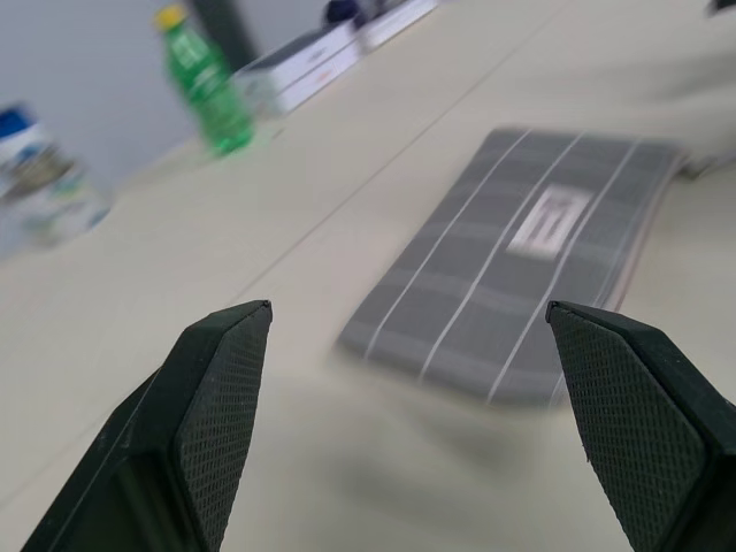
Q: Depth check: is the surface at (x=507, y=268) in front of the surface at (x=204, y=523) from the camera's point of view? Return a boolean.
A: false
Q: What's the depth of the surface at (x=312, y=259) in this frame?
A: 12.2 inches
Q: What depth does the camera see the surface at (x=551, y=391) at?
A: 7.0 inches
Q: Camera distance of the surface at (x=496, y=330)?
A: 8.1 inches
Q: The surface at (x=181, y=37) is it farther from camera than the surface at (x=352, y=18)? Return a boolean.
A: false
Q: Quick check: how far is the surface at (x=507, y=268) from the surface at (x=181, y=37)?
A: 17.0 inches
